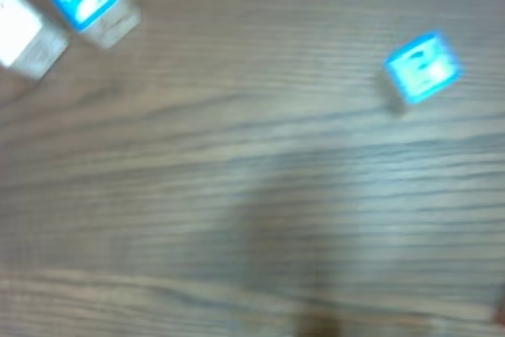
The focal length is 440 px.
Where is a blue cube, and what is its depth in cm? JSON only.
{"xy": [422, 66], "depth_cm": 23.6}
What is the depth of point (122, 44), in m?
0.27
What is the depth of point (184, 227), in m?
0.28
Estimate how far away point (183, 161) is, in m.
0.27
